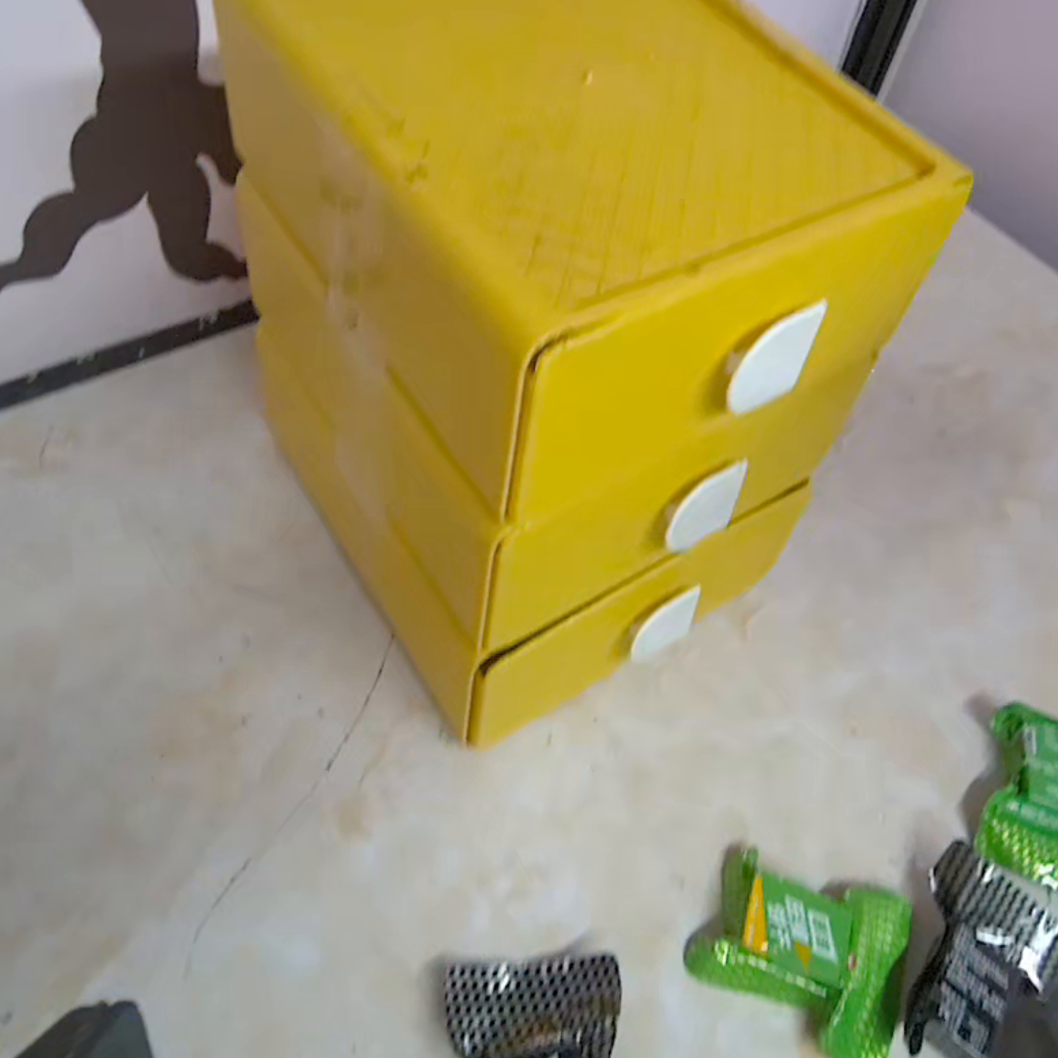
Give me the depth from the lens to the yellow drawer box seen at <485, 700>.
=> 36.2 cm
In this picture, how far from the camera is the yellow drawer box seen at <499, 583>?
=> 30.4 cm
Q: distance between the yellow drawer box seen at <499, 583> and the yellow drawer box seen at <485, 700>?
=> 7.4 cm
